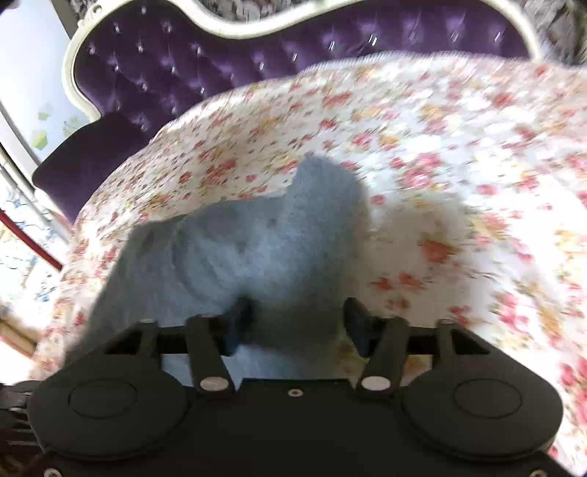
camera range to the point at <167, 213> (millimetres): 332
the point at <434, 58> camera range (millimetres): 391
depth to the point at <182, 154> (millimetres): 449
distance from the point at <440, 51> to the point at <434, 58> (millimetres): 61
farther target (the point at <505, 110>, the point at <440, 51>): point at <440, 51>
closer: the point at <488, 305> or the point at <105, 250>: point at <488, 305>
